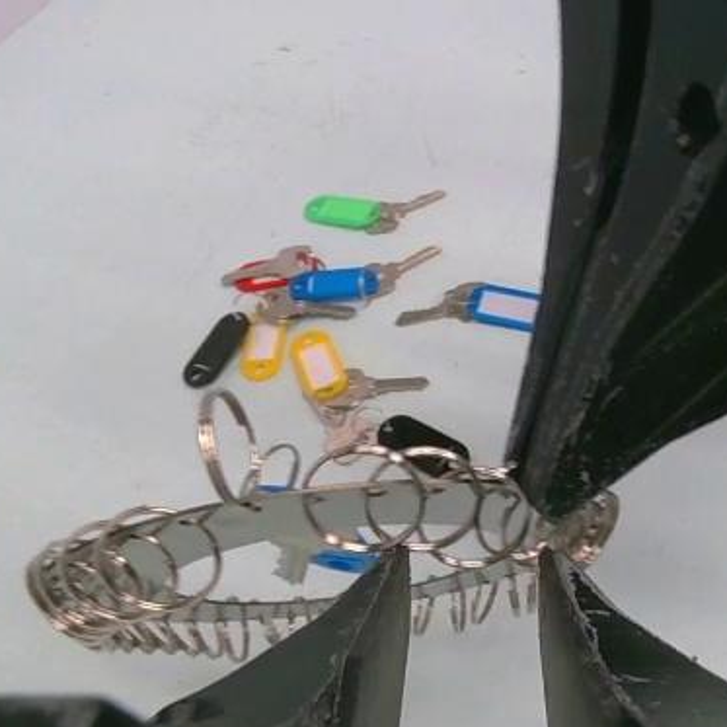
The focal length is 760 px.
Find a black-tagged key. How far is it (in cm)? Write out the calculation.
Pixel: (225, 340)
Edges: (191, 387), (243, 314)
Size in the image = sqrt((243 - 191)**2 + (387 - 314)**2) = 90 px
Actual size ~ 4.8 cm
Distance = focal length * actual size / size in the image = 760 * 4.8 / 90 = 40.5 cm
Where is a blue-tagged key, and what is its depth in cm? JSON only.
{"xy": [484, 303], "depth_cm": 40.2}
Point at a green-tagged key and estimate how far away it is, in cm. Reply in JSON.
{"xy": [367, 215], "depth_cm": 44.5}
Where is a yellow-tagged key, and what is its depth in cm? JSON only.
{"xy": [320, 369], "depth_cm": 39.0}
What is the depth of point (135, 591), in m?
0.151
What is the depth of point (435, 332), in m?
0.401
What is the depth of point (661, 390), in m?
0.145
